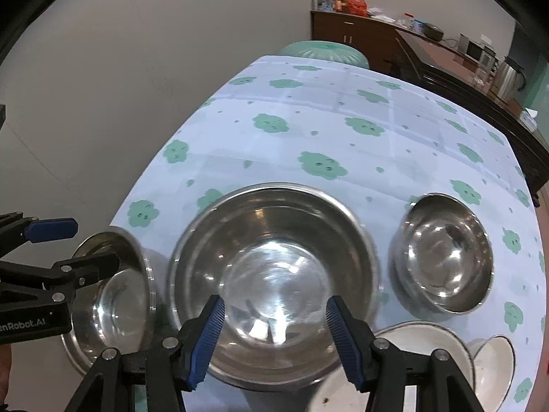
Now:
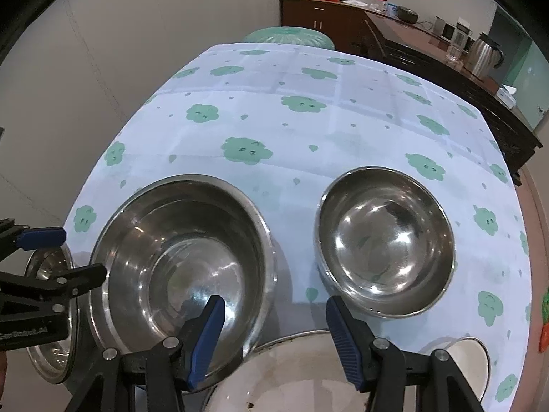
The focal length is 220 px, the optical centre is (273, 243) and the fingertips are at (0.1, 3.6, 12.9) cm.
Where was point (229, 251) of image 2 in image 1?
[315, 258]
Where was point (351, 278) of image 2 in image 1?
[424, 283]
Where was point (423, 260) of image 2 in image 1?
[471, 271]
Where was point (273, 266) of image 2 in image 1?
[377, 271]
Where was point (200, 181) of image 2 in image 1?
[302, 190]
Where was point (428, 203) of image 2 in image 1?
[476, 227]
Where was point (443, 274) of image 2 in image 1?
[486, 282]
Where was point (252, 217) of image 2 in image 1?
[356, 227]
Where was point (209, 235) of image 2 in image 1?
[296, 241]
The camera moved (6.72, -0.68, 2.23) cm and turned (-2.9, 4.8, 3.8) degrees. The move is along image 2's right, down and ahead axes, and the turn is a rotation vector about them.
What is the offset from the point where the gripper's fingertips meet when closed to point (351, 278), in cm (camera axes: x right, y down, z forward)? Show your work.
Same point in image 1: (424, 283)
Lens distortion: too large to triangulate
Estimated depth ≈ 15.6 cm
Right of the camera ≈ 5.8 cm
Down from the camera ≈ 2.6 cm
Offset = (right, down, depth) - fingertips = (5.8, 2.6, 15.6) - (0.1, 3.6, 12.9) = (5.7, -1.0, 2.7) cm
Between the fingers? no
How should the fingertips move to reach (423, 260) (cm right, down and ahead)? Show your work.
Same point in image 1: (471, 271)
Lens distortion: too large to triangulate
Estimated depth ≈ 15.4 cm
Right of the camera ≈ 12.6 cm
Down from the camera ≈ 1.4 cm
Offset = (right, down, depth) - fingertips = (12.6, 1.4, 15.4) - (0.1, 3.6, 12.9) = (12.5, -2.2, 2.5) cm
Between the fingers? no
